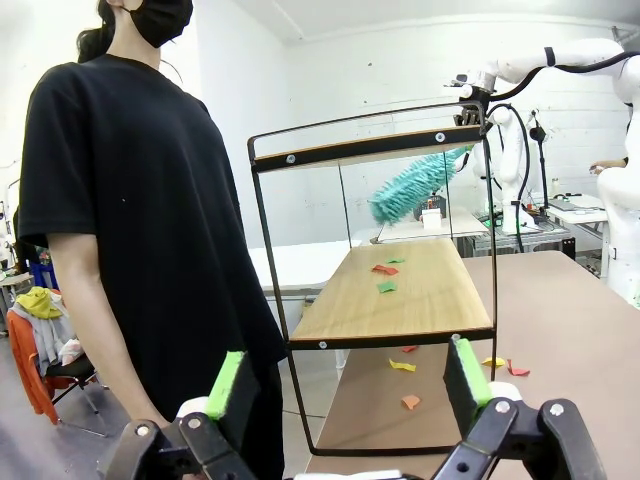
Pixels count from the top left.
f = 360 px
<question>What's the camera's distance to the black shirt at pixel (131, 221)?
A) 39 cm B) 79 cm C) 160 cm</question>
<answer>A</answer>
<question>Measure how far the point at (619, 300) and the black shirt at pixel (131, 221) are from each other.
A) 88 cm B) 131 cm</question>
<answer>A</answer>
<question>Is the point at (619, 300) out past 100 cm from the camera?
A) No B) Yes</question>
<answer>A</answer>
